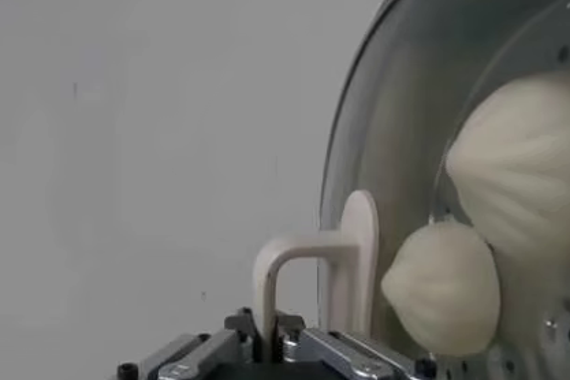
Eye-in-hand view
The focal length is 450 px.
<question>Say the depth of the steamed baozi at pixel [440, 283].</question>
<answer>Approx. 9.6 inches.</answer>
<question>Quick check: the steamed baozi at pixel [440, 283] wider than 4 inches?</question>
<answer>No.</answer>
